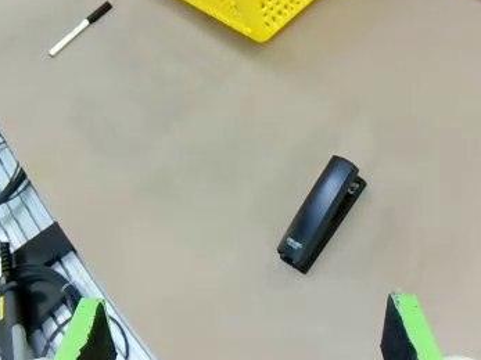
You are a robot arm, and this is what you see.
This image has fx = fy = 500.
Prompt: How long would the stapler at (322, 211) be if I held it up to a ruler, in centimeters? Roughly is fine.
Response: 12 cm.

